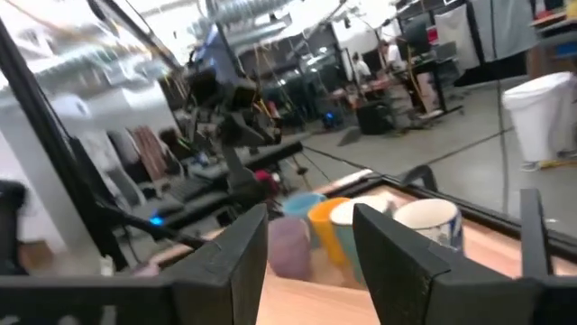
Query: The spot at pixel <62, 154> vs the spot at pixel <299, 21>: is the first one farther from the camera? Return JSON.
Result: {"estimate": false}
Query: Would you say the spot at pixel <507, 132> is behind the spot at pixel <328, 58>, depth-wise, from the camera's view? Return JSON.
Result: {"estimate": false}
Query: The spot at pixel <372, 123> and the spot at pixel <500, 146>: which of them is farther from the lens? Return JSON.
Result: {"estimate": "spot at pixel <372, 123>"}
Query: Say how far the spot at pixel <299, 21> is from the spot at pixel <74, 60>. (in m) Return JSON.
Result: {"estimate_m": 3.67}
Query: What is the distance between the camera and the spot at pixel <74, 60>, in m? Return JSON.
Result: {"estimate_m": 4.05}
Query: The spot at pixel <328, 58> and the spot at pixel <62, 154>: distance, in m? Return JSON.
Result: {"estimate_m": 5.40}
Query: how far the spot at pixel <500, 146> from the spot at pixel <507, 132>
(in m) Return JSON.
Result: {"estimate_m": 0.48}
